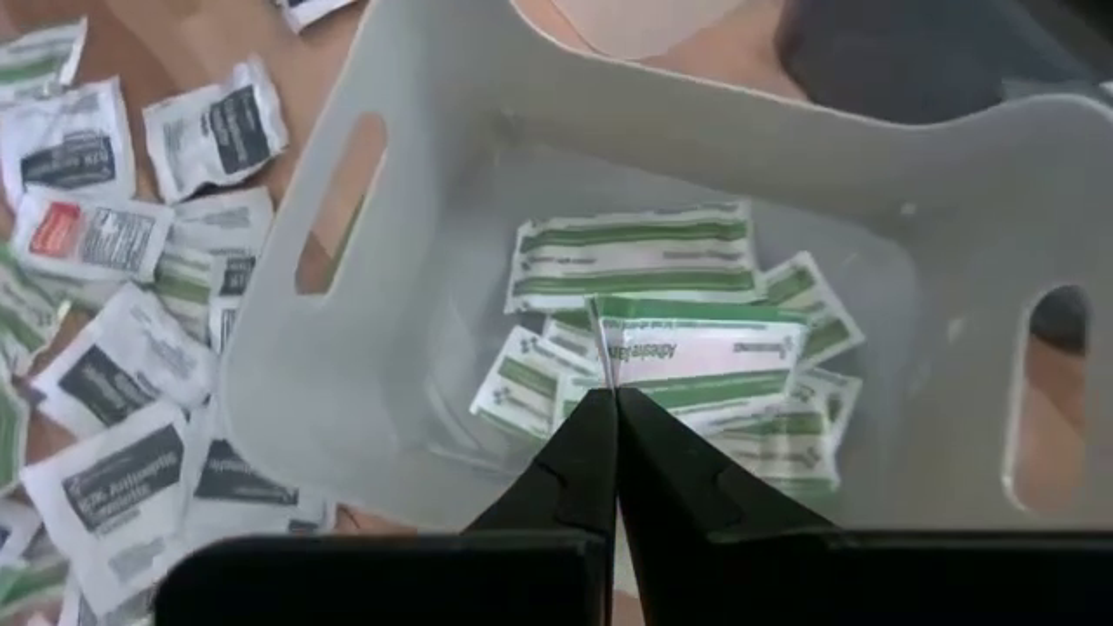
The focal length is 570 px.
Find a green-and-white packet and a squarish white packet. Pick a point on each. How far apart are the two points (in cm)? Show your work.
Green-and-white packet: at (666, 254), depth: about 19.6 cm
Squarish white packet: at (218, 133), depth: about 22.6 cm
Gap in the image plane: about 18.3 cm
Depth gap = 22.6 - 19.6 = 3.0 cm
Straight-line distance = sqrt(gap in the image plane^2 + depth gap^2) = sqrt(18.3^2 + 3.0^2) = 18.5 cm
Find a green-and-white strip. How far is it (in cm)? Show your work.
Position in the image: (515, 399)
Opposite edges: (516, 431), (557, 347)
Span in the image = sqrt((557 - 516)^2 + (431 - 347)^2) = 93 px
True span: about 3.1 cm
Depth = focal length * true span / span in the image = 570 * 3.1 / 93 = 19.0 cm
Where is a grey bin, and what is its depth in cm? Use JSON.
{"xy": [948, 216], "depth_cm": 17.9}
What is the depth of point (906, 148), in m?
0.162
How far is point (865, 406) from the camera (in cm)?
18.9
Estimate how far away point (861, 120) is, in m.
0.158
